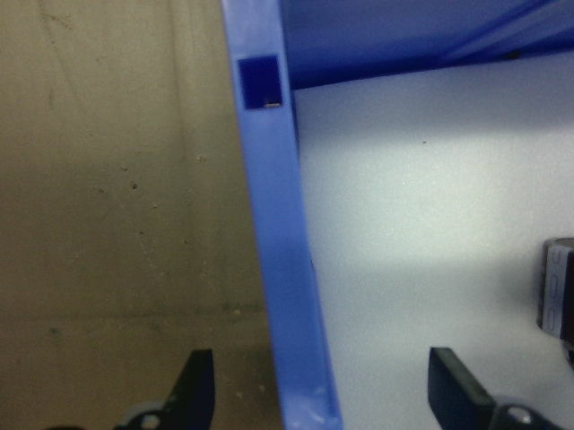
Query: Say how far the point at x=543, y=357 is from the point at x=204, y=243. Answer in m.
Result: Somewhere around 0.194 meters.
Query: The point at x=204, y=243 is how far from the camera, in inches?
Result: Maybe 9.1 inches.
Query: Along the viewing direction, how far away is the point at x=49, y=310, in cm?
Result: The point at x=49, y=310 sits about 24.0 centimeters away.
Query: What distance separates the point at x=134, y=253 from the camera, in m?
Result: Maybe 0.233 meters.
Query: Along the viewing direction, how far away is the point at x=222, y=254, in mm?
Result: Somewhere near 233 millimeters.
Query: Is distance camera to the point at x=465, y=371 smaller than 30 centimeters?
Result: yes
